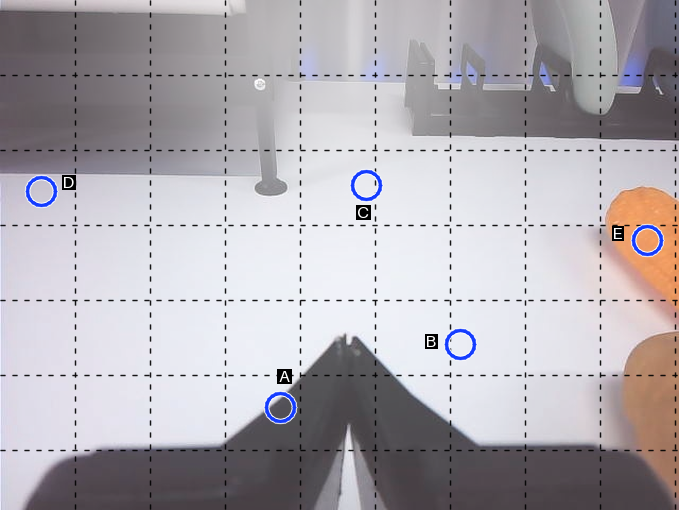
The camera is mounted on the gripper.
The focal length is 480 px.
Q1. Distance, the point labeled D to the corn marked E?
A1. Estimated: 470 millimeters.

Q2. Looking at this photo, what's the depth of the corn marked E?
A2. Estimated at 310 millimeters.

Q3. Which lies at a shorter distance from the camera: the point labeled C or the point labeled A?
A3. The closer one is the point labeled A.

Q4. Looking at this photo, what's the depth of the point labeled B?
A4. Somewhere near 279 millimeters.

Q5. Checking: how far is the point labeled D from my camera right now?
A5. 417 millimeters, roughly.

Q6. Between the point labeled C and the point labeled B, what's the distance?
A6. About 207 millimeters.

